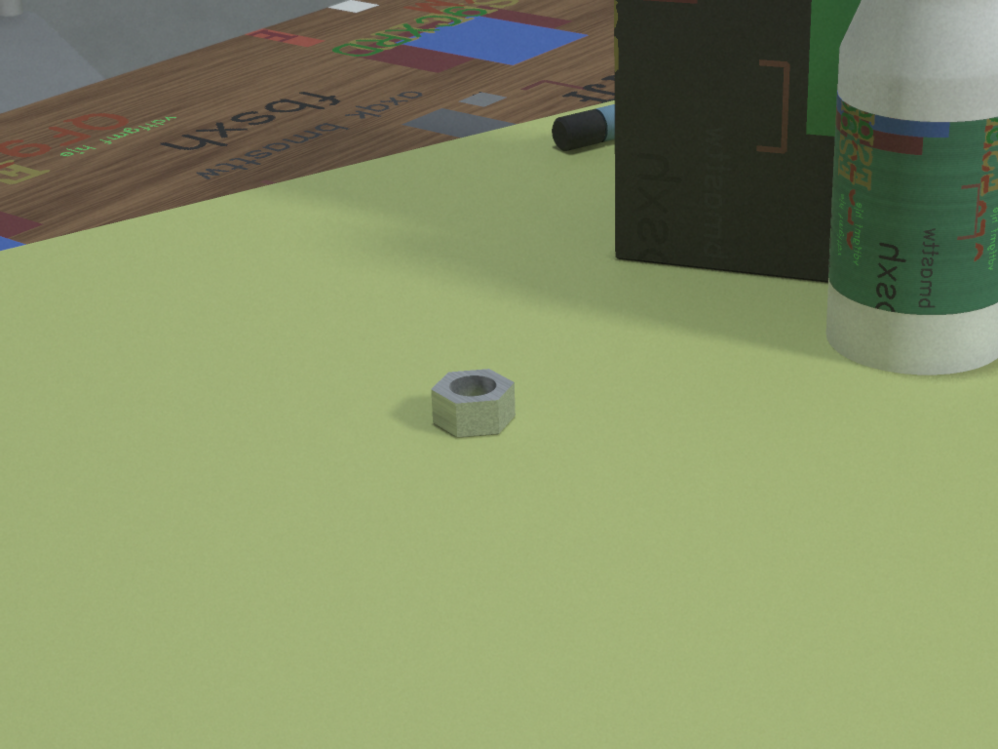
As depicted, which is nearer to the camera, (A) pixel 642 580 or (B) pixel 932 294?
(A) pixel 642 580

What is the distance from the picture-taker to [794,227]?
1.573 ft

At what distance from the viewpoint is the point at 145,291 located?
493 millimetres

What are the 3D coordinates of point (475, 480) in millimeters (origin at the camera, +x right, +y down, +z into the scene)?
(-5, 22, 394)

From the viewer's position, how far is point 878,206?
420 millimetres

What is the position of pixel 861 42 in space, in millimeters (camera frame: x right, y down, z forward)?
(79, -73, 413)

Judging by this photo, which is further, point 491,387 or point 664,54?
point 664,54

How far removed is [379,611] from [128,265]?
0.192m

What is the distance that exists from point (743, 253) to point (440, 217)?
93mm

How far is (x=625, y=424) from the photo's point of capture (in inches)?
16.34

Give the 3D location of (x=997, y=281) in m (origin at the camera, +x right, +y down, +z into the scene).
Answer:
(0.113, -0.021, 0.429)

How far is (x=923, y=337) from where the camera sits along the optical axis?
429mm

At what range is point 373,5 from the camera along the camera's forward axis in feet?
2.480

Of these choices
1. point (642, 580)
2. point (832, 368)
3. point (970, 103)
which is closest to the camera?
point (642, 580)

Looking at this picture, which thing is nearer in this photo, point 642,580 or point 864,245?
point 642,580

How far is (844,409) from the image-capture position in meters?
0.419

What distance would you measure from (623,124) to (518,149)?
105 millimetres

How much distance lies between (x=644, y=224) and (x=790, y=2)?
71mm

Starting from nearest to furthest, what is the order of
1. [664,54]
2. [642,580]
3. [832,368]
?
1. [642,580]
2. [832,368]
3. [664,54]

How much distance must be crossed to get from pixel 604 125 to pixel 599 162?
0.016 meters

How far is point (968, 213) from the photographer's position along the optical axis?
0.416 metres

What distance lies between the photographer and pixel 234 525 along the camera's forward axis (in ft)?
1.248
